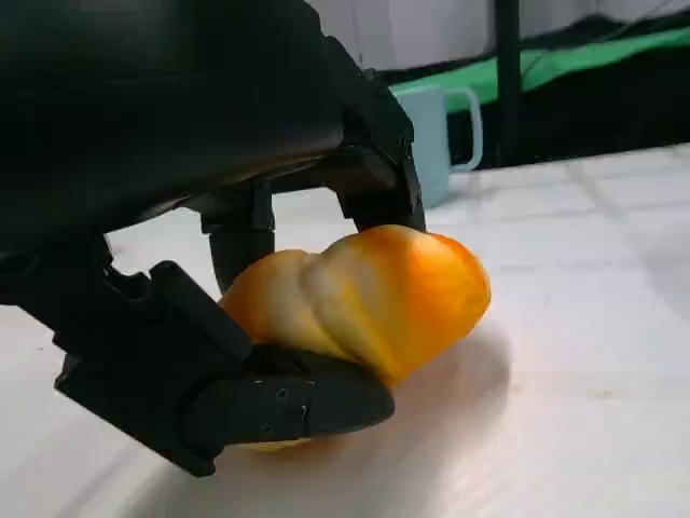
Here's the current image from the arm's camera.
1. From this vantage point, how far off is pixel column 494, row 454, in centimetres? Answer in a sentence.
Pixel column 494, row 454 is at a depth of 11.8 cm.
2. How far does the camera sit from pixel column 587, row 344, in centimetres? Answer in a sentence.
The estimated depth of pixel column 587, row 344 from the camera is 15.4 cm.
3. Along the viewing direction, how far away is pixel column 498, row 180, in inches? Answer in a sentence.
Measured from the camera, pixel column 498, row 180 is 16.2 in away.
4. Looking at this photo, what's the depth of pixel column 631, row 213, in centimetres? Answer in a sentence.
The z-distance from the camera to pixel column 631, row 213 is 26.5 cm.
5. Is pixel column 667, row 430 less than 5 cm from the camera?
no
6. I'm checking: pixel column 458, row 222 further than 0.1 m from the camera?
yes
